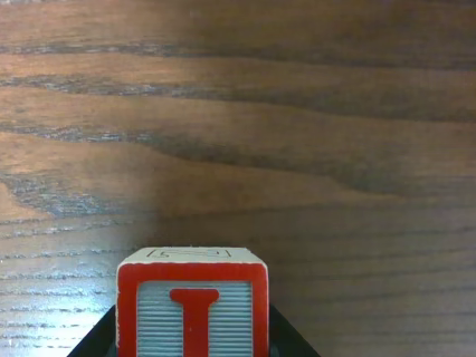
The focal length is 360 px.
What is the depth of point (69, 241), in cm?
10.4
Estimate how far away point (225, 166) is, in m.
0.101
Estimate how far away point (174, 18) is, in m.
0.101
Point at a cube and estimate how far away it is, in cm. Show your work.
Location: (193, 300)
Edge pixels: (116, 324), (267, 324)
Apparent span = 267 − 116 = 151 px
True span ≈ 3.0 cm
Distance from the camera = focal length × true span / apparent span = 360 × 3.0 / 151 = 7.2 cm
